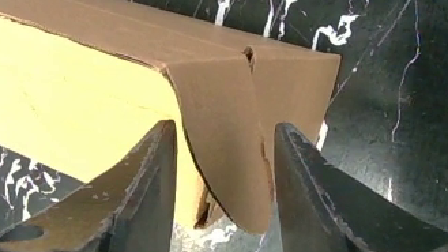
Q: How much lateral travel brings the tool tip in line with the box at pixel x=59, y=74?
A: Left: 5.7 cm
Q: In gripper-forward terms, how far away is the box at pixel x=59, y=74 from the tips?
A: About 3.4 cm
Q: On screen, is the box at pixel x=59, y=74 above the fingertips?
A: Yes
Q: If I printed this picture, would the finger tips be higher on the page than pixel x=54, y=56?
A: No
